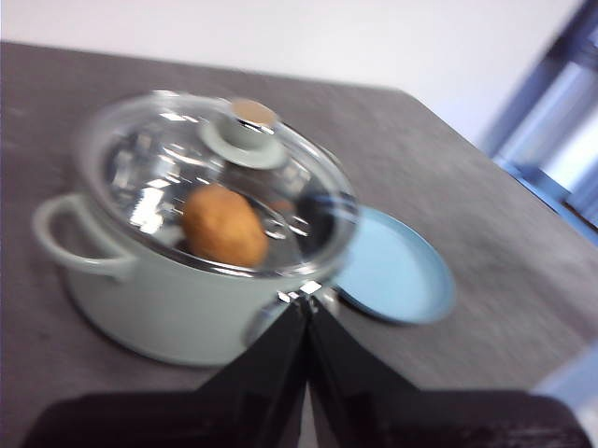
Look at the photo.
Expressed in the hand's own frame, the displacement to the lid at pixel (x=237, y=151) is 53 millimeters to the left, 10 millimeters up and 213 millimeters forward.
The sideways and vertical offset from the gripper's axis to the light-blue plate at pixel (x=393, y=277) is 115 millimeters to the right and 187 millimeters down.
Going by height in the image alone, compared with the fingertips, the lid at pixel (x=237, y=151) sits higher.
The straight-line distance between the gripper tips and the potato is 244 millimeters.
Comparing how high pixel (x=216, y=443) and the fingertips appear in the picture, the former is lower.
